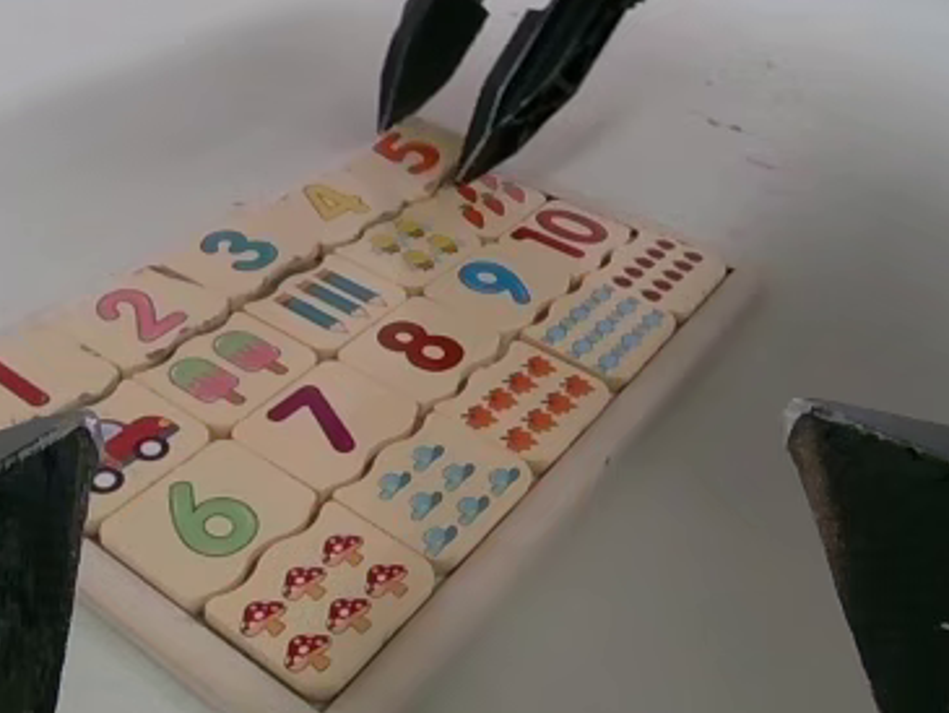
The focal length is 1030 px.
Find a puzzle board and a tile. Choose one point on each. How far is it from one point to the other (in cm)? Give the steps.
Puzzle board: pixel (360, 402), depth ~ 22.4 cm
Tile: pixel (331, 594), depth ~ 18.2 cm
Gap in the image plane ~ 3.2 cm
Depth gap = 22.4 - 18.2 = 4.2 cm
Distance = sqrt(gap in the image plane**2 + depth gap**2) = sqrt(3.2**2 + 4.2**2) = 5.3 cm
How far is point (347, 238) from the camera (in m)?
0.280
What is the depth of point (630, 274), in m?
0.276
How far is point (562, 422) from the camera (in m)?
0.226
